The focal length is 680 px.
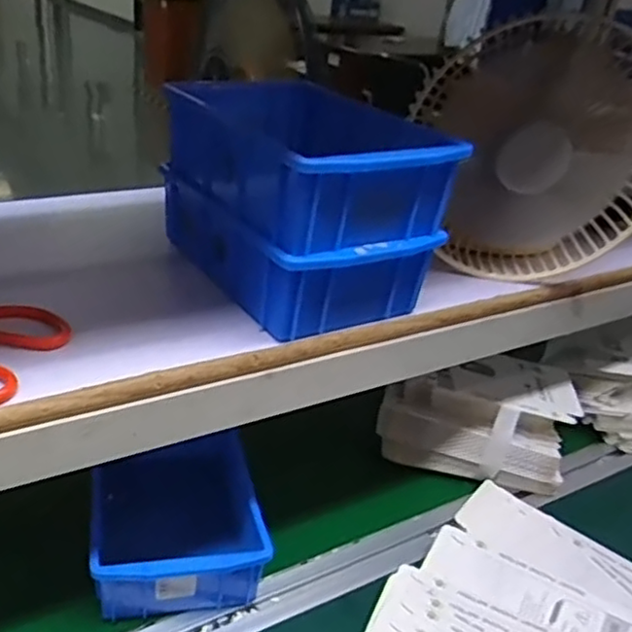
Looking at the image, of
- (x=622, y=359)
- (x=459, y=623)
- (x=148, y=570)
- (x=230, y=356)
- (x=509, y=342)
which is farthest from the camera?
(x=622, y=359)

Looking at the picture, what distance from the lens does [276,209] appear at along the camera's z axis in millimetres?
414

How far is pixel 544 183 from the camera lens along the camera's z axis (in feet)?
1.814

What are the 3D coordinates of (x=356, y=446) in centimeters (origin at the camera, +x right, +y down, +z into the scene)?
(4.0, 13.4, 69.8)

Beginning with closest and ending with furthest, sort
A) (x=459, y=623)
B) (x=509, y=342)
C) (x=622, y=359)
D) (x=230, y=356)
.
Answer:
(x=230, y=356), (x=459, y=623), (x=509, y=342), (x=622, y=359)

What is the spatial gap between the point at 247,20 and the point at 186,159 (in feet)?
2.572

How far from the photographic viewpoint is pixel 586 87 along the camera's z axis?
22.16 inches

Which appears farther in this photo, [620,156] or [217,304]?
[620,156]

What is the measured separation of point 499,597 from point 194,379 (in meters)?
0.323

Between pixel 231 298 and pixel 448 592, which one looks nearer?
pixel 231 298

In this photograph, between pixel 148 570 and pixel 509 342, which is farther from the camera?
pixel 509 342

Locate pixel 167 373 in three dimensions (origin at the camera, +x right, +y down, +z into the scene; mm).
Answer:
(-89, 34, 398)

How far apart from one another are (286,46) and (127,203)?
724mm

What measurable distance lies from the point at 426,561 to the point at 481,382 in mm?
193

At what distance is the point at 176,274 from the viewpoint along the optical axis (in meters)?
0.516

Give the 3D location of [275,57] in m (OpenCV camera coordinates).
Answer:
(-0.073, -0.443, 1.194)

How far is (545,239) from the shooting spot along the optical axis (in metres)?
0.618

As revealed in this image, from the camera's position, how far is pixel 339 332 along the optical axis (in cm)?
46.9

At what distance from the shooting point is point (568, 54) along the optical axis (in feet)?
1.778

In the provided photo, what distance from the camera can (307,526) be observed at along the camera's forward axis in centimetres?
65.4

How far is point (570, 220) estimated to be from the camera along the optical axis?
610mm

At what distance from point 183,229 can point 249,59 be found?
77.2cm

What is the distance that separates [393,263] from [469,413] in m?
0.282
